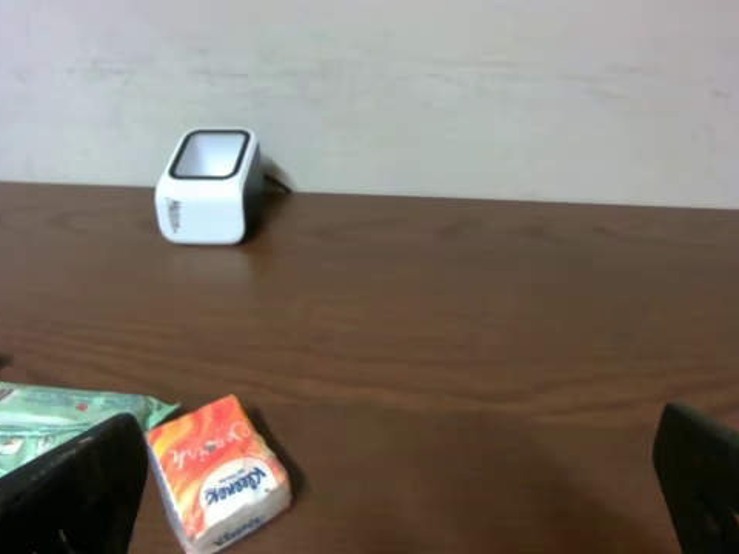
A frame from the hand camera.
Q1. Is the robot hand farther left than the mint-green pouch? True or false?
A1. false

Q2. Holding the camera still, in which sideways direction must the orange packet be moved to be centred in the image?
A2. right

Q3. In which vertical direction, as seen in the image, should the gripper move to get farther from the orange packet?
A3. up

